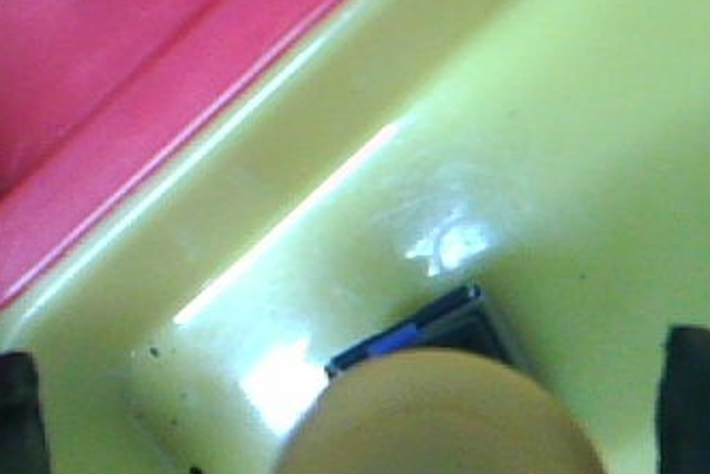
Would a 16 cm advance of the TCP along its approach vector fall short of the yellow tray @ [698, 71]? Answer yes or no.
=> no
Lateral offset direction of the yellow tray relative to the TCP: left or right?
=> right
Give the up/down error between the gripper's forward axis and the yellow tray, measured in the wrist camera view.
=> up: 1.7 cm
